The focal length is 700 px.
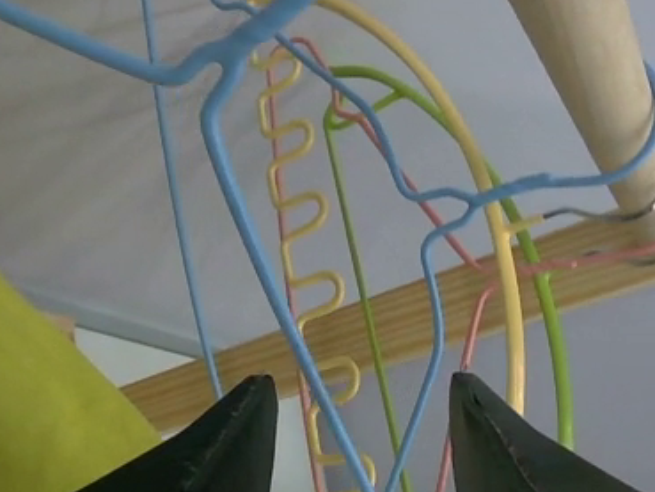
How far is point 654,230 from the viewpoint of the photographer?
32.6 centimetres

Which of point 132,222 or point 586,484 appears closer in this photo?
point 586,484

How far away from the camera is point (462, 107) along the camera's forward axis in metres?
0.601

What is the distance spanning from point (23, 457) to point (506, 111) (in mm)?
514

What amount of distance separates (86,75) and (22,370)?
0.322 metres

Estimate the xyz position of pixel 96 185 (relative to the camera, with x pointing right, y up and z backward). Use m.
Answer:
(-0.196, 0.050, -0.601)

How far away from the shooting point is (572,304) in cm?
39.8

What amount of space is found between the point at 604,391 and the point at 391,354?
1.870 feet

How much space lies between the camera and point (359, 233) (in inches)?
29.92

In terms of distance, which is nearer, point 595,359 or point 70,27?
point 70,27

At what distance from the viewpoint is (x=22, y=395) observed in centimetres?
21.3

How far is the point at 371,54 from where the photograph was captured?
1.678ft

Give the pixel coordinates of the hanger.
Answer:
(213, 52)

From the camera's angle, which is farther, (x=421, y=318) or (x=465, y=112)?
(x=465, y=112)

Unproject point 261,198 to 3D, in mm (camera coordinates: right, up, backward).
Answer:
(-61, 44, -664)

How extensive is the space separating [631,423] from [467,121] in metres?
0.496

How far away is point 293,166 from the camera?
0.626 metres

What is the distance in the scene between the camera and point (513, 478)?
8.5cm
